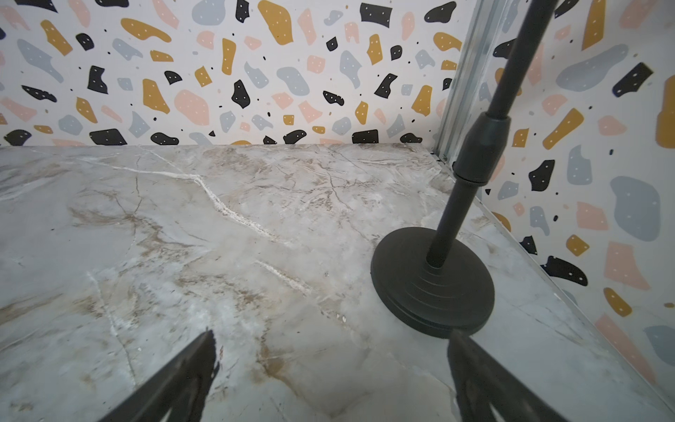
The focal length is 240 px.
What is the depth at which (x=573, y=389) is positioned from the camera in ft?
0.558

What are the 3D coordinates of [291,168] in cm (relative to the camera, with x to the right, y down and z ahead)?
(-6.7, -6.2, 39.5)

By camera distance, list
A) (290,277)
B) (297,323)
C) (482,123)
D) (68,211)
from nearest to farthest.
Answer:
(482,123)
(297,323)
(290,277)
(68,211)

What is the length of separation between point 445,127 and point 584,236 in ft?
0.948

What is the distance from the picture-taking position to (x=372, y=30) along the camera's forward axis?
39.3cm

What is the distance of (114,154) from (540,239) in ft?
2.206

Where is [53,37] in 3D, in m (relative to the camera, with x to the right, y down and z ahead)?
(-0.425, -0.245, 0.360)

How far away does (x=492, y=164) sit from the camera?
0.517 feet

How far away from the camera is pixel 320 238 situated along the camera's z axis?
27.4 centimetres

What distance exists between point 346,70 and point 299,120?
122mm

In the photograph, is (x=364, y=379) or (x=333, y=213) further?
(x=333, y=213)

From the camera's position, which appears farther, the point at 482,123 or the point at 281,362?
the point at 281,362

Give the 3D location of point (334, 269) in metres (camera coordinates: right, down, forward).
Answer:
(0.002, 0.059, 0.243)

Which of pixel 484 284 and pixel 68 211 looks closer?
pixel 484 284

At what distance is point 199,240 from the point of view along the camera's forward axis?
266 mm

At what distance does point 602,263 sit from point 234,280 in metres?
0.386

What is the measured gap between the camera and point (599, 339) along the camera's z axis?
0.199 m

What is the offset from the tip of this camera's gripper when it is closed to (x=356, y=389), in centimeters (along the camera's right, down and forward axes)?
(1.8, 6.8, 7.1)

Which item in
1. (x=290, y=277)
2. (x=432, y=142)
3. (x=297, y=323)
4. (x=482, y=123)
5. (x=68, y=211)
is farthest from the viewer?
(x=432, y=142)

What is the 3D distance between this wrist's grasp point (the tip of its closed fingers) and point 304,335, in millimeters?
109

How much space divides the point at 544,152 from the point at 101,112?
2.335 feet

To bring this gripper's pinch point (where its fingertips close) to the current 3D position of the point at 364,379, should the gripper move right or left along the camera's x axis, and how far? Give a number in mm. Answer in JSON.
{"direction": "right", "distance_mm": 25}

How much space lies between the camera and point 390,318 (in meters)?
0.206

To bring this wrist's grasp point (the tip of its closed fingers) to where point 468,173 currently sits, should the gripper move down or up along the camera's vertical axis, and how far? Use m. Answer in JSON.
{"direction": "up", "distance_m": 0.074}

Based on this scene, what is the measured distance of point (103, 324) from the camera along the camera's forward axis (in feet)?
0.630

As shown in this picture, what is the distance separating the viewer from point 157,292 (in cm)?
21.5

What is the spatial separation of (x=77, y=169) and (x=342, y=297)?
452 millimetres
